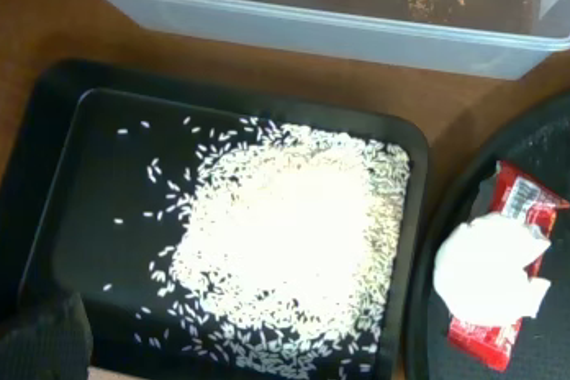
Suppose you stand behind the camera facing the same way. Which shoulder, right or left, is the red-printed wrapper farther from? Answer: left
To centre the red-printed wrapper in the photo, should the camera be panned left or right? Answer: right
